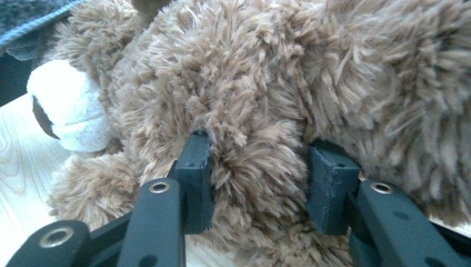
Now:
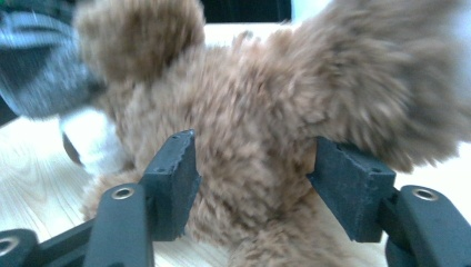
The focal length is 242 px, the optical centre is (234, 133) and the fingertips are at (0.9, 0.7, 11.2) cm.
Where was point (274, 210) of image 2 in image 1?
[303, 211]
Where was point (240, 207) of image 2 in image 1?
[259, 205]
